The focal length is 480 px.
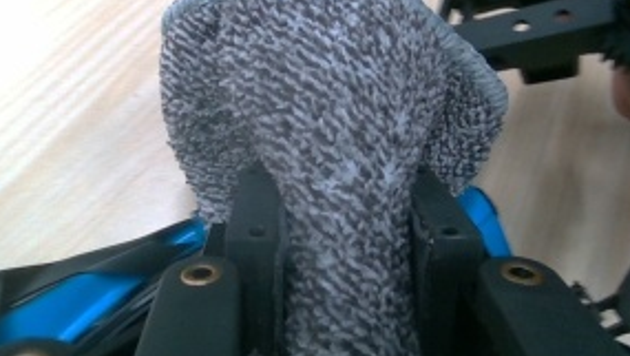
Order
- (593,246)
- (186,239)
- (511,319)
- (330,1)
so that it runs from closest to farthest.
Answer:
(511,319) → (330,1) → (186,239) → (593,246)

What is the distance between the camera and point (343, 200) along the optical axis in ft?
0.271

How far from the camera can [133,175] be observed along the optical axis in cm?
15.8

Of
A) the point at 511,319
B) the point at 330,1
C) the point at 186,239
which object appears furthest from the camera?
the point at 186,239

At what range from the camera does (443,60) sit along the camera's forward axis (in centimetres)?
9.2

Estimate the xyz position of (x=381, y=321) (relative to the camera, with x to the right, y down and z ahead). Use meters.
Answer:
(0.011, 0.023, 0.079)

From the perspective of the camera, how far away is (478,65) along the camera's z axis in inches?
3.96

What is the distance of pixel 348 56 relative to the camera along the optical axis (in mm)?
85

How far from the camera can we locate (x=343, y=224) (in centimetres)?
8.2

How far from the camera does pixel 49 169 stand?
154 millimetres

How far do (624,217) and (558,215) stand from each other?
2.7 cm

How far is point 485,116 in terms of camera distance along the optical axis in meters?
0.105

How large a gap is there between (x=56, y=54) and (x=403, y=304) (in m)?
0.162

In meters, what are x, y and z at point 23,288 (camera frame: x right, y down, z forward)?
(-0.066, 0.025, 0.105)

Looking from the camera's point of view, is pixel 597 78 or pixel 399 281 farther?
pixel 597 78

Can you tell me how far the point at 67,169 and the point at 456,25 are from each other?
131mm

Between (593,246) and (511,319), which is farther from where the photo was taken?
(593,246)

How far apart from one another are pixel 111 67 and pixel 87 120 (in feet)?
0.082

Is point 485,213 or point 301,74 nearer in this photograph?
point 301,74

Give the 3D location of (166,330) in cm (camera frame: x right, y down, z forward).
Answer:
(-1.8, 1.9, 5.8)

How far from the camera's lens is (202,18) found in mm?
95

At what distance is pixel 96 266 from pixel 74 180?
0.070 metres

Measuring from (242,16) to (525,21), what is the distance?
8.5 centimetres
